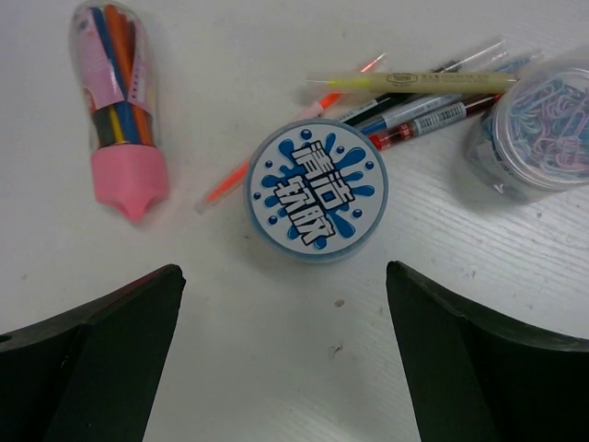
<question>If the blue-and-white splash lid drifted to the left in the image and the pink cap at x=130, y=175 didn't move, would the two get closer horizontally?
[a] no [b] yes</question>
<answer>b</answer>
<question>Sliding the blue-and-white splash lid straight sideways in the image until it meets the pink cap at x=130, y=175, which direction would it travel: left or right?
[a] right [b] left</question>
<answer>b</answer>
